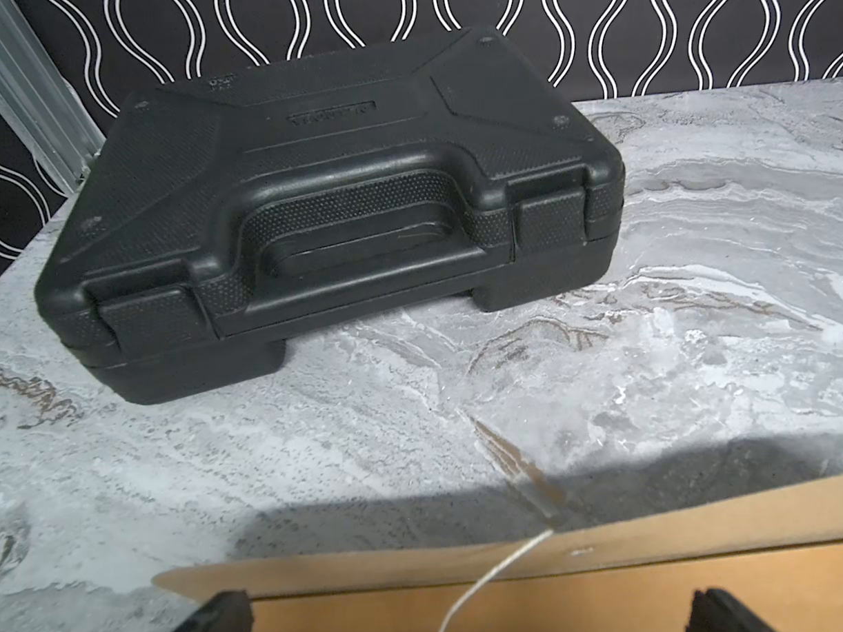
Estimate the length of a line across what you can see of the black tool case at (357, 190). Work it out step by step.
True size ≈ 21.7 cm
Edge pixels: (41, 275), (593, 127)
Size in pixels = √((593 - 41)² + (275 - 127)²) = 571 px
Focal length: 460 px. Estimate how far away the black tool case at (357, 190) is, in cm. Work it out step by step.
Depth = focal length × true size / size in pixels = 460 × 21.7 / 571 = 17.5 cm
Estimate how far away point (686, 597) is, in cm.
14.0
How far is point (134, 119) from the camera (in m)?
0.23
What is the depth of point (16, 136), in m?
0.32
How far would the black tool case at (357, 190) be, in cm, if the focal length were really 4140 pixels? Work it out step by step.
Depth = focal length × true size / size in pixels = 4140 × 21.7 / 571 = 157.3 cm
